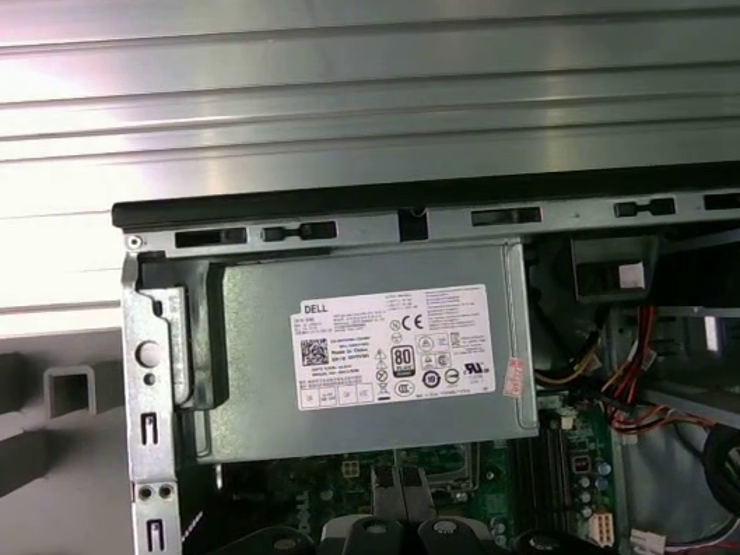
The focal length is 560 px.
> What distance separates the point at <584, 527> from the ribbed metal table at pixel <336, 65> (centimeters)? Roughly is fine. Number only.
35
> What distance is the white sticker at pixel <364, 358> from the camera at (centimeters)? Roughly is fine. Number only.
22
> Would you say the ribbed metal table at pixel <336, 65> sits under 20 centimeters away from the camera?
no
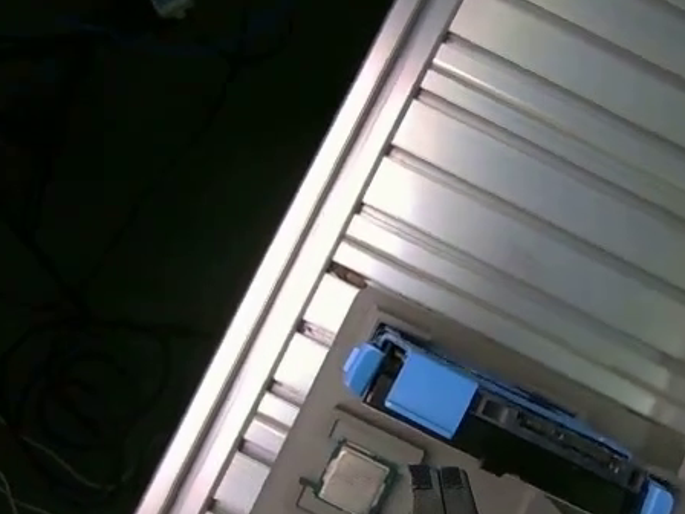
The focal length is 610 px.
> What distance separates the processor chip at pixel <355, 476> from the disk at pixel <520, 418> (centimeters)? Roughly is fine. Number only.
16
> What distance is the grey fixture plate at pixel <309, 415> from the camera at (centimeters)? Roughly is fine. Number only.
36
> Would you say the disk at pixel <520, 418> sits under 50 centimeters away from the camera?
yes
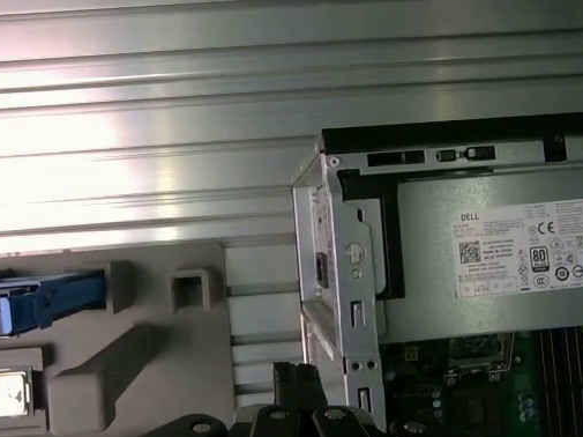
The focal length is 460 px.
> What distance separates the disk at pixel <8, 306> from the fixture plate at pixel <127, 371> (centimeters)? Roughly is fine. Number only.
10
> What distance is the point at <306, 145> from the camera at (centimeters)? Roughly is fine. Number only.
38
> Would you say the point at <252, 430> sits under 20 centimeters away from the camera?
yes
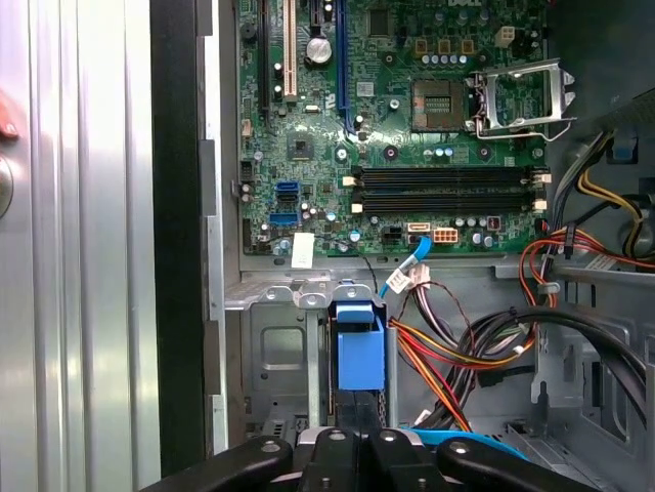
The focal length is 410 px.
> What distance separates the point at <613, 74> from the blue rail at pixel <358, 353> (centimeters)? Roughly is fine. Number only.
24
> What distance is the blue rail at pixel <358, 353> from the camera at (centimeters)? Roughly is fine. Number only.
18
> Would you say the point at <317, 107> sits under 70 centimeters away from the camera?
yes
